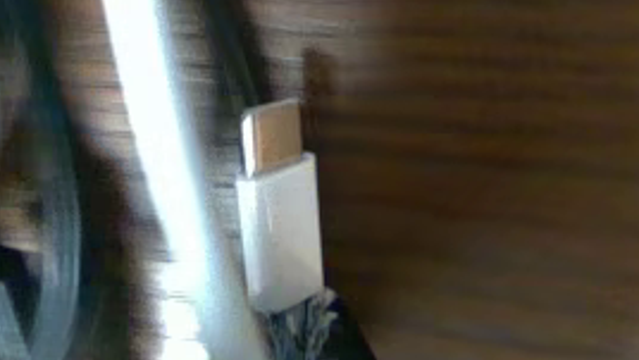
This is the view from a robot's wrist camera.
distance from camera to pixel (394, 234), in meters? 0.096 m
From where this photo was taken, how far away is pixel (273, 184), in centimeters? 8.7 cm
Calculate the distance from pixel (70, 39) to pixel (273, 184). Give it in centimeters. 3.3 cm
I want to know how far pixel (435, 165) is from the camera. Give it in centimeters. 9.3 cm
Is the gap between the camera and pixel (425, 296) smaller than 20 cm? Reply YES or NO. YES
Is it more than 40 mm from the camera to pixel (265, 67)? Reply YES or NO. YES
